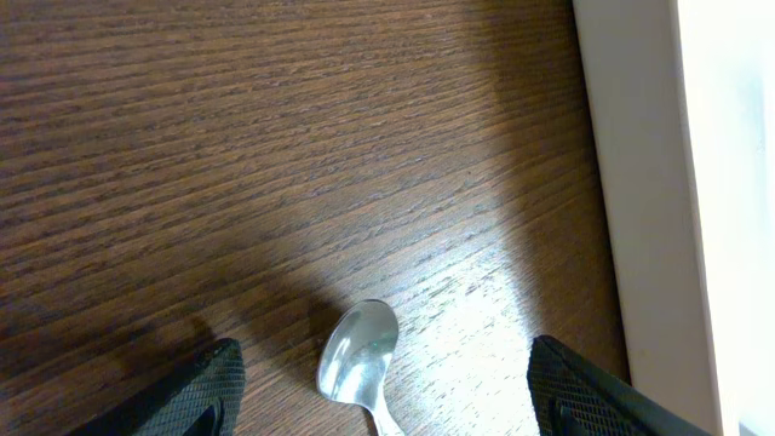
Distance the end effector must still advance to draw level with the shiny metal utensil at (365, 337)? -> 1.6 centimeters
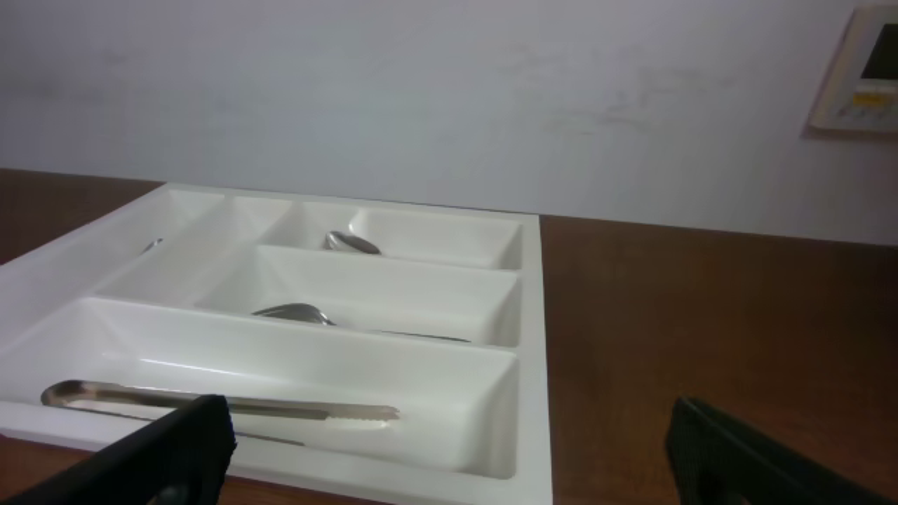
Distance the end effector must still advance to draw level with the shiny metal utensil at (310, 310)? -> 25.1 centimeters
